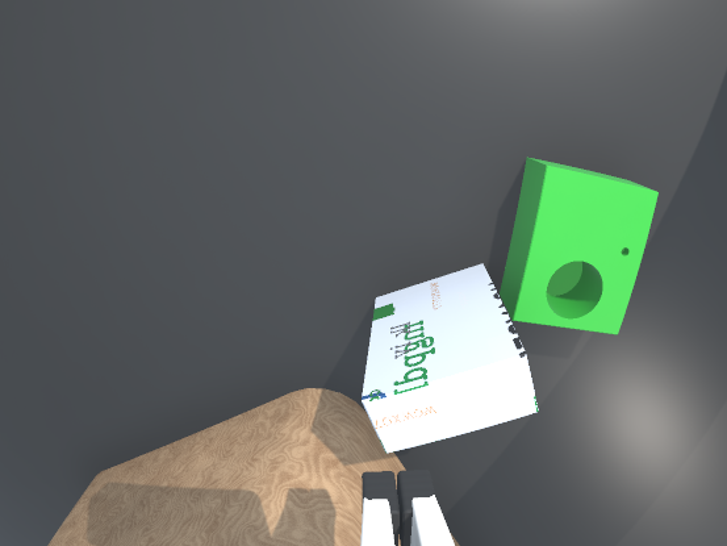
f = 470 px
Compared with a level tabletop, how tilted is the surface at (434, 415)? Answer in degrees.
0

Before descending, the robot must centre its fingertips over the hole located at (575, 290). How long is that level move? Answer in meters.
0.086

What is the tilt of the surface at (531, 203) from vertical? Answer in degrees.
0

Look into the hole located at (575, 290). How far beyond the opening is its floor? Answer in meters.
0.030

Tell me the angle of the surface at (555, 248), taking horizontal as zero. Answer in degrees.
0

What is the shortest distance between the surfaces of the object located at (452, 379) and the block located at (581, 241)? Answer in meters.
0.004

